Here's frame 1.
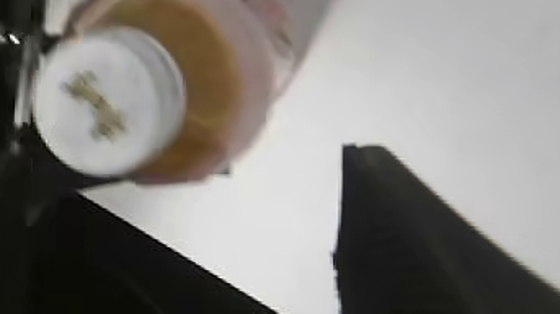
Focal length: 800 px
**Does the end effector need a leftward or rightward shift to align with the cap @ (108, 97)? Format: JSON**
{"answer": "left"}

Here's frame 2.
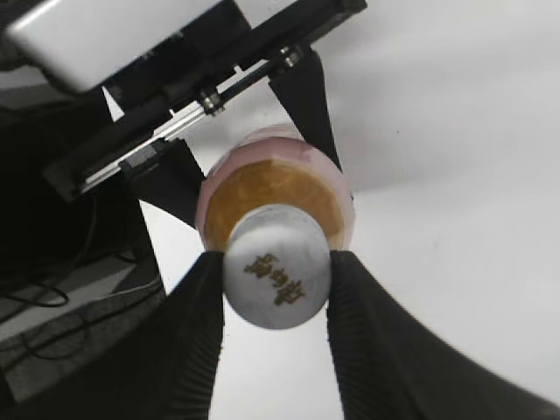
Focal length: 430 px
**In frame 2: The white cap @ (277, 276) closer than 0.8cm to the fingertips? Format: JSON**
{"answer": false}

